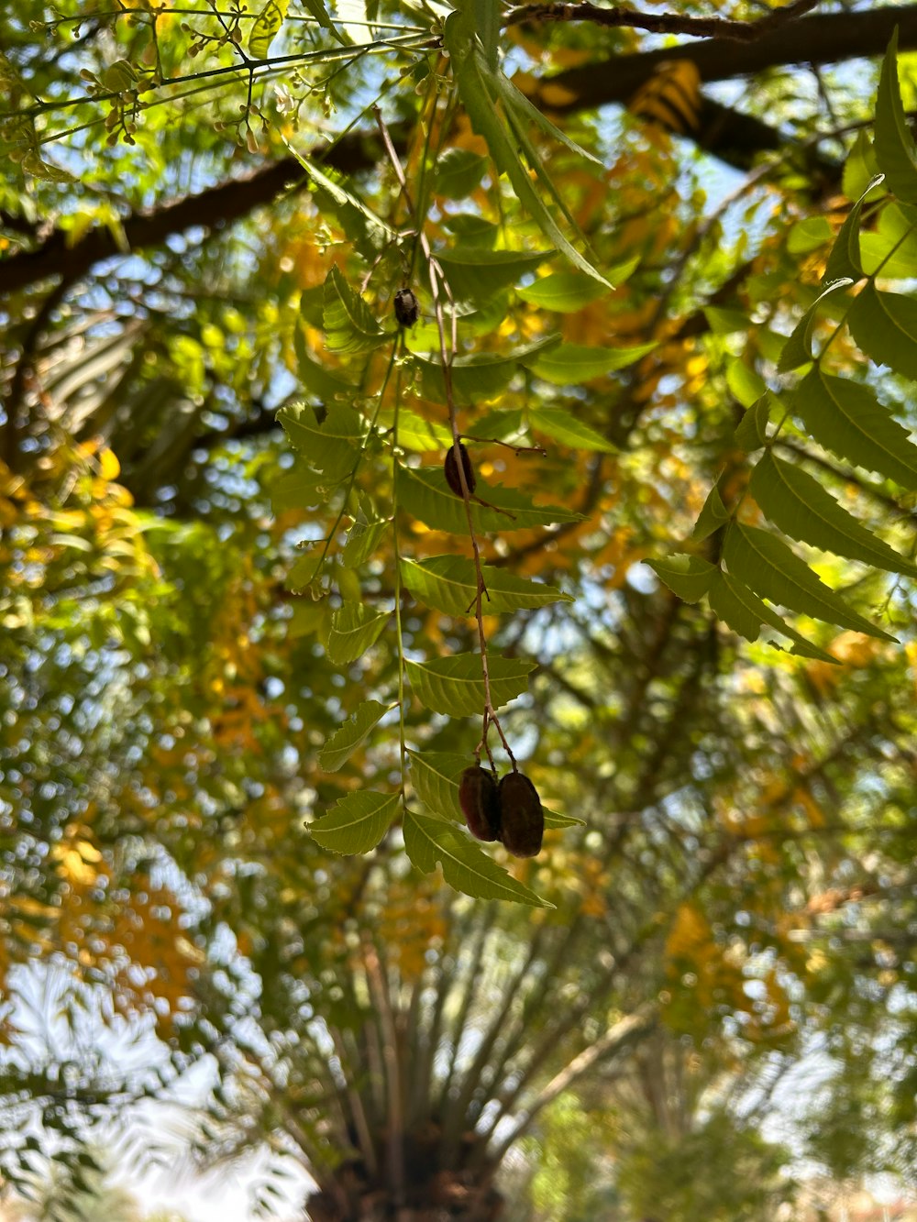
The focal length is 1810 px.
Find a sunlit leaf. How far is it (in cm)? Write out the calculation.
Pixel: (450, 506)
Endpoints: (396, 489), (578, 521)
Apparent size = √((578 - 396)² + (521 - 489)²) = 185 px
Actual size ≈ 4.1 cm
Distance = focal length · actual size / apparent size = 1810 · 4.1 / 185 = 40.1 cm
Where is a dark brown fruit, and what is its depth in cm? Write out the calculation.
Pixel: (520, 815)
Endpoints: (513, 773), (526, 855)
Apparent size = √((526 - 513)² + (855 - 773)²) = 83 px
Actual size ≈ 1.7 cm
Distance = focal length · actual size / apparent size = 1810 · 1.7 / 83 = 37.1 cm
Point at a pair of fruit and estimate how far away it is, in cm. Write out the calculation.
Pixel: (502, 809)
Endpoints: (462, 774), (541, 843)
Apparent size = √((541 - 462)² + (843 - 774)²) = 105 px
Actual size ≈ 2.1 cm
Distance = focal length · actual size / apparent size = 1810 · 2.1 / 105 = 36.2 cm
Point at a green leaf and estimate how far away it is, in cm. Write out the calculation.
Pixel: (497, 132)
Endpoints: (446, 22), (602, 281)
Apparent size = √((602 - 446)² + (281 - 22)²) = 302 px
Actual size ≈ 5.6 cm
Distance = focal length · actual size / apparent size = 1810 · 5.6 / 302 = 33.6 cm
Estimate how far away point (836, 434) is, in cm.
35.2
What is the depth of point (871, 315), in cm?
35.0
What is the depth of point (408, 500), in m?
0.406
